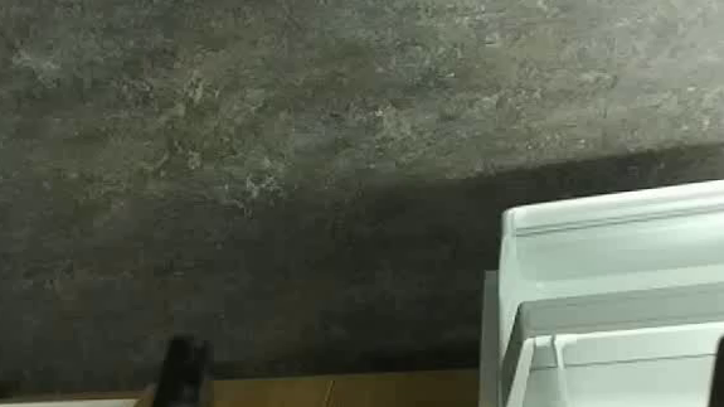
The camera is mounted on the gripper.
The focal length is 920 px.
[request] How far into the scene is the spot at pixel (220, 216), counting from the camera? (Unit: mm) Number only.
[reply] 1736
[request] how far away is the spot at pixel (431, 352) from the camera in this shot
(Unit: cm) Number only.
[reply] 174.4
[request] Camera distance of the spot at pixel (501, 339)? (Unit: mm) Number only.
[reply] 1131
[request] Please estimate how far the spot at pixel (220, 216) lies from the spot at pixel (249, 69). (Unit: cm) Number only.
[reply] 28.5
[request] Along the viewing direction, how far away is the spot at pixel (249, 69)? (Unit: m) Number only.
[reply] 1.641
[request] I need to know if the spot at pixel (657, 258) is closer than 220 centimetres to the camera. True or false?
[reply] true
